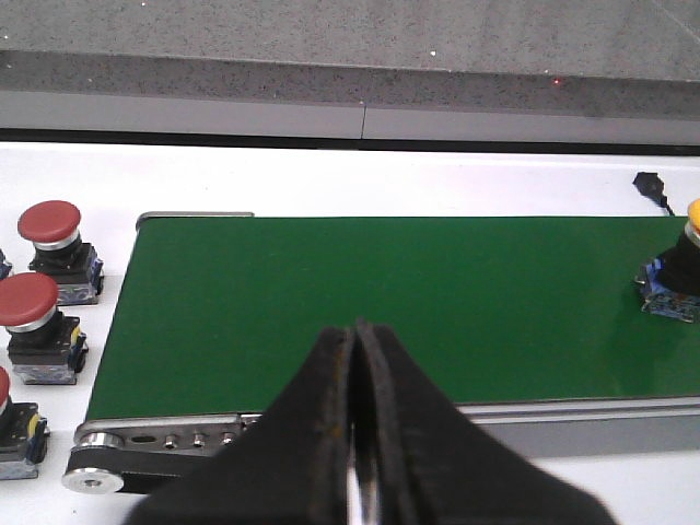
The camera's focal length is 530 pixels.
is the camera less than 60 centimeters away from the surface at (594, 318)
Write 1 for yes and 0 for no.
1
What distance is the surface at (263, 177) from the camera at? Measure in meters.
0.52 meters
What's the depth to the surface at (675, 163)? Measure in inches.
23 inches
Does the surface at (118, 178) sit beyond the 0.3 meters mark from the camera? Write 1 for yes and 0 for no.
1
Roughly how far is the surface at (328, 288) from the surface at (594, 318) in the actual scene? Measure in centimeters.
17 centimeters
